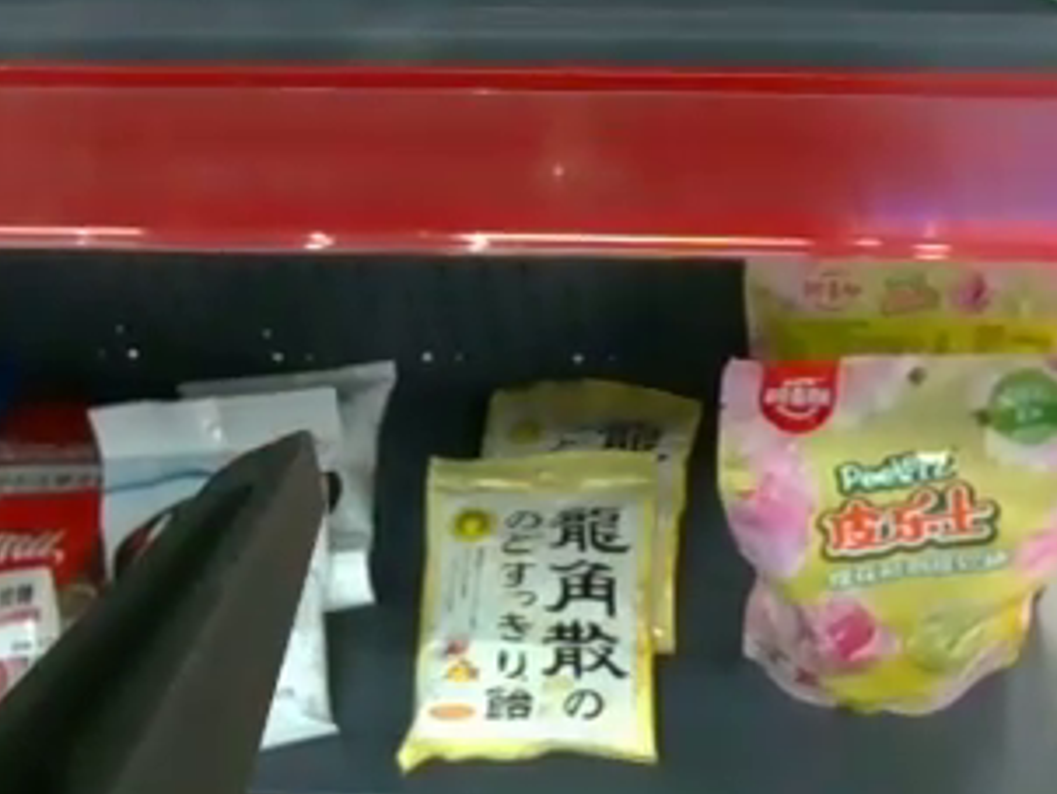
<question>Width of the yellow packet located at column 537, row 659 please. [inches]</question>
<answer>Just about 5 inches.</answer>
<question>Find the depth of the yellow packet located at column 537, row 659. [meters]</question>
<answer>Approximately 0.61 meters.</answer>
